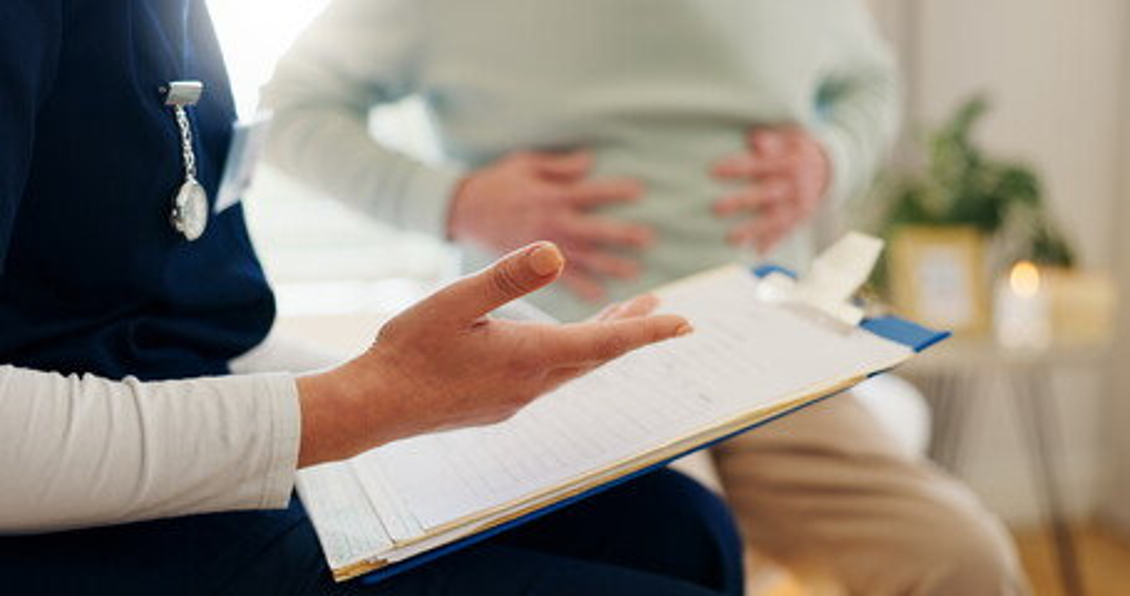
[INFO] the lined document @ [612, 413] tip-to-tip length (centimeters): 30
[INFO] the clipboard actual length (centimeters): 30
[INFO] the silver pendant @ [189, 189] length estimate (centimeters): 7
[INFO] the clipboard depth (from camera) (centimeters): 78
